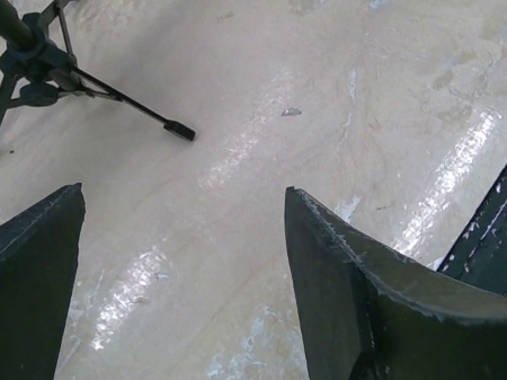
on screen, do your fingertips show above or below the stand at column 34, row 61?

below

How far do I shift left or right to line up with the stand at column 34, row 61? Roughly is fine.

left by 9 centimeters

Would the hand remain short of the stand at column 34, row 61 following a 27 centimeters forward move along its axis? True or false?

false

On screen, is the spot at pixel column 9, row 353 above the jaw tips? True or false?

false

